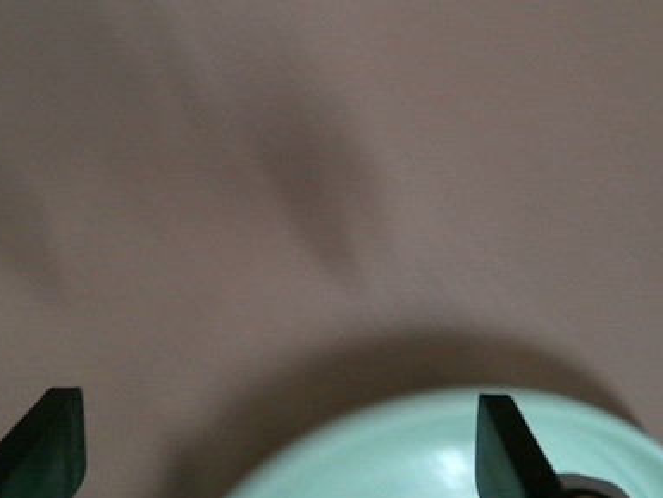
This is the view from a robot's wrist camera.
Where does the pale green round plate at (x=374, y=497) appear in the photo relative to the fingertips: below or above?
Below
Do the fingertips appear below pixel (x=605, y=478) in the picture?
No
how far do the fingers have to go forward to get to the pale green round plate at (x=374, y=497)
About 4.6 cm
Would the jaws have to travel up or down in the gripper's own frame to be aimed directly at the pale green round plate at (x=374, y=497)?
Down
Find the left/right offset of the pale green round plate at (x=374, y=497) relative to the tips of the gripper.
2.7 cm right
